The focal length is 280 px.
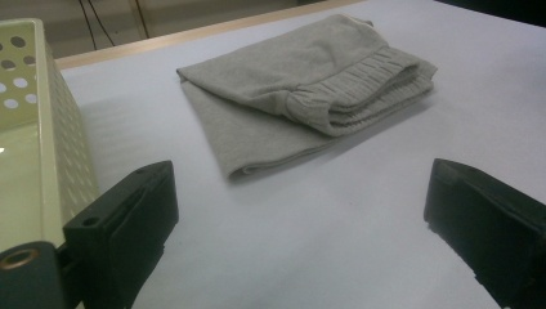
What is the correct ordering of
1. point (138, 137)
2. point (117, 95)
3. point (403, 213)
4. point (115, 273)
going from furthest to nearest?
point (117, 95), point (138, 137), point (403, 213), point (115, 273)

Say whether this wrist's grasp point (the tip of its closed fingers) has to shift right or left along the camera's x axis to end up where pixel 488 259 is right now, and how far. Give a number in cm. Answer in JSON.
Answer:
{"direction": "right", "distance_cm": 4.5}

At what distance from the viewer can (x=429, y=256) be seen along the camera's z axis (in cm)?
16.6

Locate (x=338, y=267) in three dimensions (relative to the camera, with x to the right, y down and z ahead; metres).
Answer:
(0.038, 0.066, 0.162)

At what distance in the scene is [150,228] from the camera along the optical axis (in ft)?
0.25

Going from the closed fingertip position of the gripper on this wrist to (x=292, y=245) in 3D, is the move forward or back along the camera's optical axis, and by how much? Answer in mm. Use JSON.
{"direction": "forward", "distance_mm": 59}

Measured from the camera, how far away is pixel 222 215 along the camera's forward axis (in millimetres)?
188

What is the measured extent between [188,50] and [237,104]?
16.0cm

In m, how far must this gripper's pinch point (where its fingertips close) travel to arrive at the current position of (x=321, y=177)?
0.10

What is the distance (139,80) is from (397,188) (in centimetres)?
29.1

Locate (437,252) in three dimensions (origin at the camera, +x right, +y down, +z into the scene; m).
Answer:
(0.099, 0.060, 0.168)

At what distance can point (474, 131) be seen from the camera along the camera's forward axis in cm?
25.0

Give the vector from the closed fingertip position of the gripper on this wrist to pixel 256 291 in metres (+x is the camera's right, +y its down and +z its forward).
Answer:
(-0.019, 0.068, 0.039)

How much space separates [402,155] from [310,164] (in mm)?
77

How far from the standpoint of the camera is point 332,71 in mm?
263

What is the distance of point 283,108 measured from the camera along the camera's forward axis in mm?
232

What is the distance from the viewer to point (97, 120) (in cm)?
26.5

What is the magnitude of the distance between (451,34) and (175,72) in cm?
40.1

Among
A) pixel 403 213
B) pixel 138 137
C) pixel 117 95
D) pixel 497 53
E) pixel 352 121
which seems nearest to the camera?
pixel 403 213

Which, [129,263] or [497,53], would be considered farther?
[497,53]

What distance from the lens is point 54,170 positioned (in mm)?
100

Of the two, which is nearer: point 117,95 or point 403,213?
point 403,213

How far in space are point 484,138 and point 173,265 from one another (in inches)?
10.61

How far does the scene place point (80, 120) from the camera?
25.3 centimetres

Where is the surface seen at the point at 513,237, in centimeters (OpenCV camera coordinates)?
(5.5, 1.9, 6.3)

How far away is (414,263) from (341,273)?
0.04 m

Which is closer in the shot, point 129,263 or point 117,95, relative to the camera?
point 129,263
